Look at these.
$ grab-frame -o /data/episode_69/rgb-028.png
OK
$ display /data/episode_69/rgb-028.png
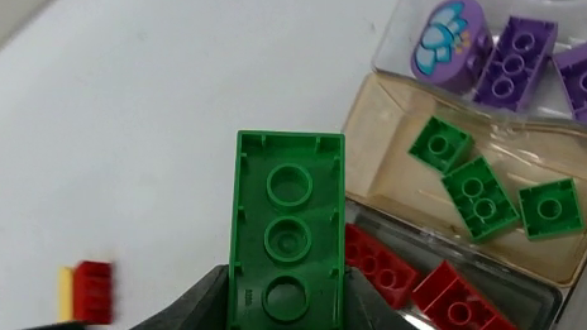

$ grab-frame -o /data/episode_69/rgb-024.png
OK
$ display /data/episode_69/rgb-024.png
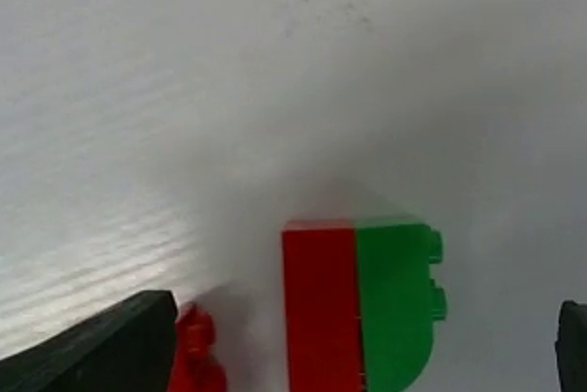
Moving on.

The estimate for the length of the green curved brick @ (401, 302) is 4.5 cm.
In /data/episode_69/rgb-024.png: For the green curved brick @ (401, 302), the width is 2.5 cm.
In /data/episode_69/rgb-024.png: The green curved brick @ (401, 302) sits 19.7 cm from the camera.
